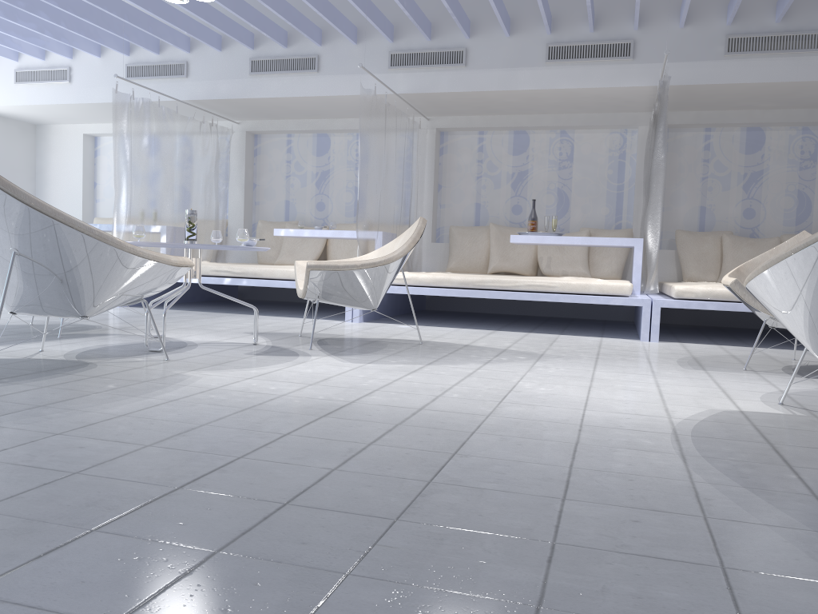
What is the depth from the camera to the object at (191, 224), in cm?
380.8
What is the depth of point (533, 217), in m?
6.068
